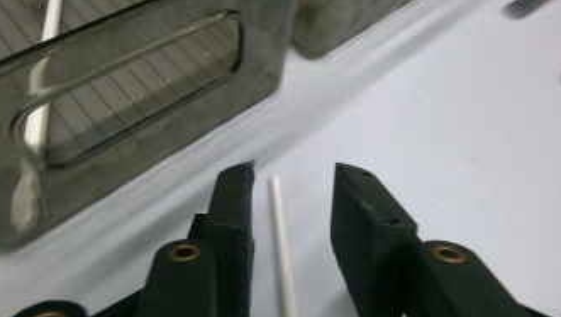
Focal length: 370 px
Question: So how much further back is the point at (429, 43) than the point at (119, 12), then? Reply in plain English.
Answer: My estimate is 13.1 cm.

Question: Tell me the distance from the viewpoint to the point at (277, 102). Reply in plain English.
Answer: Depth: 19.6 cm.

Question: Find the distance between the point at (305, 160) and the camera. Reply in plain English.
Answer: The camera is 17.9 cm from the point at (305, 160).

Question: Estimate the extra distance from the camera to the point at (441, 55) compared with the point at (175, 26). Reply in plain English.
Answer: Something like 11.1 cm.

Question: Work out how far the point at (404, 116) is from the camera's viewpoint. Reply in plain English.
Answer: Around 20.1 cm.

